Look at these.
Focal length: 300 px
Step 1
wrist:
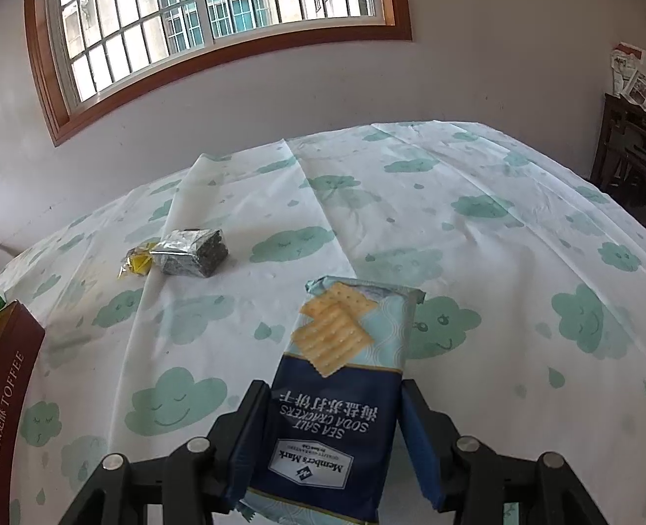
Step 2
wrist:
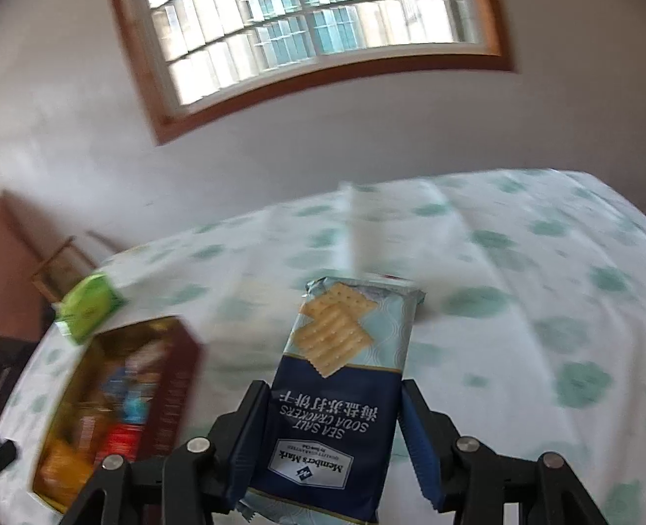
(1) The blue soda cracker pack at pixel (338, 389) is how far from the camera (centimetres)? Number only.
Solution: 10.7
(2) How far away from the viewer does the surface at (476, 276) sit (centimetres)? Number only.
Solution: 29.7
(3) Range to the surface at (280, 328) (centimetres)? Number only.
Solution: 30.9
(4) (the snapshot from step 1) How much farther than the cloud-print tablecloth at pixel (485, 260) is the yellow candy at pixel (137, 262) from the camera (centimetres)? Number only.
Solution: 4.2
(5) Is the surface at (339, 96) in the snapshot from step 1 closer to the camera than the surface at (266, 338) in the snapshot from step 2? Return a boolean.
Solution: False
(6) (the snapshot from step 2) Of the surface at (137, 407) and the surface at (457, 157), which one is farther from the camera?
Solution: surface at (457, 157)
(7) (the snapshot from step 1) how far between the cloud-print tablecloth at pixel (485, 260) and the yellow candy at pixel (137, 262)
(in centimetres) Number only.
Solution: 29.9
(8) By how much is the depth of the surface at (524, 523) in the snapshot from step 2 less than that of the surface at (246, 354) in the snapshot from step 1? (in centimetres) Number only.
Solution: 12.8
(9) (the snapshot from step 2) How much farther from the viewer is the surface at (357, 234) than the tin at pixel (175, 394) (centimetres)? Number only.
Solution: 16.8
